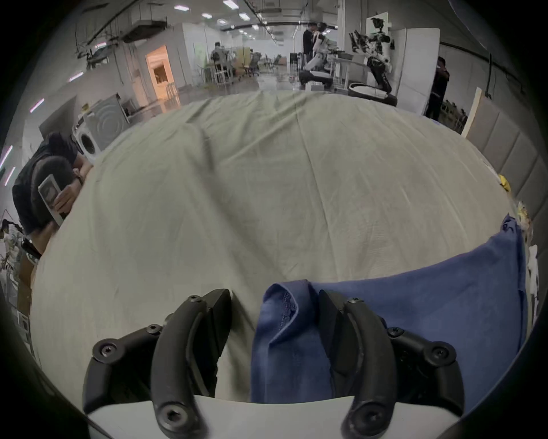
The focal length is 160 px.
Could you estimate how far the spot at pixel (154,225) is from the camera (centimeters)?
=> The depth of the spot at pixel (154,225) is 14.0cm.
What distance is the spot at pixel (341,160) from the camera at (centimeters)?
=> The spot at pixel (341,160) sits 18.5cm from the camera.
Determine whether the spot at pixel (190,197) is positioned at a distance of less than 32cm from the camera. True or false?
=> True.
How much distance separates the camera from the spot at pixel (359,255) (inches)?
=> From where the picture was taken, the spot at pixel (359,255) is about 4.5in away.
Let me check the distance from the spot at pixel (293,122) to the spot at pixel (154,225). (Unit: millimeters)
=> From the spot at pixel (293,122) to the spot at pixel (154,225) it is 269mm.
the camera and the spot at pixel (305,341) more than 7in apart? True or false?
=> False.
